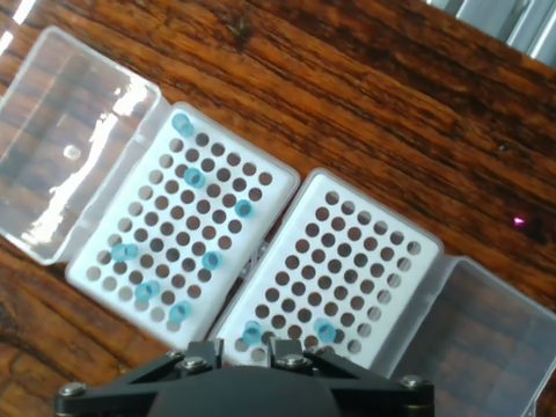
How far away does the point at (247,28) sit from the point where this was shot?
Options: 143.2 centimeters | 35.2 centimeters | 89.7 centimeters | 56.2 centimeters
35.2 centimeters

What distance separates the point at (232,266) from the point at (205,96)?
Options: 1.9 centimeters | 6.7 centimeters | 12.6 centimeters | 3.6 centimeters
12.6 centimeters

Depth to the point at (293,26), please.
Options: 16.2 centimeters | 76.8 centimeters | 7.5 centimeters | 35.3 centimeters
35.3 centimeters

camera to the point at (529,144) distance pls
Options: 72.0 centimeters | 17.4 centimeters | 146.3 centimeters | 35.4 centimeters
35.4 centimeters

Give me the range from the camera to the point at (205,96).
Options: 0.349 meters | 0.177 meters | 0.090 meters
0.349 meters

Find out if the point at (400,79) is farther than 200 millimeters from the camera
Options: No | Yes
Yes

